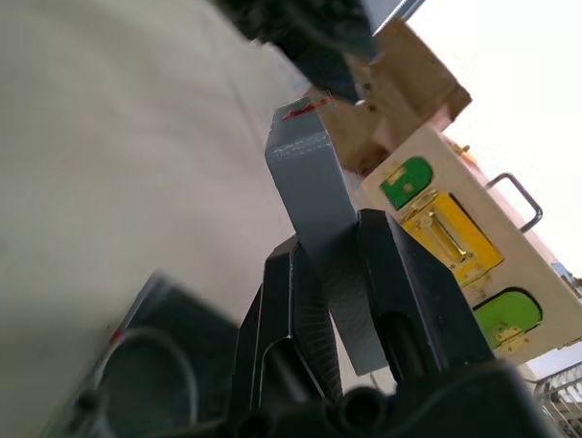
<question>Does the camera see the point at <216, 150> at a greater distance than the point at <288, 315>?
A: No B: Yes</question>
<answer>B</answer>
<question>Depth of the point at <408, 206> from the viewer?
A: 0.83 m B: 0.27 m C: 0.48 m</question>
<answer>C</answer>
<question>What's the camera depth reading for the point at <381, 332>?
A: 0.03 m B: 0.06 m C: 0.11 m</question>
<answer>B</answer>
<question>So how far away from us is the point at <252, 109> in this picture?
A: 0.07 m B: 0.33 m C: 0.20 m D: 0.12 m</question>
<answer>B</answer>
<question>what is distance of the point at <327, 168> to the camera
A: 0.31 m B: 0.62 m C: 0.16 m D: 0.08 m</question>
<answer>D</answer>
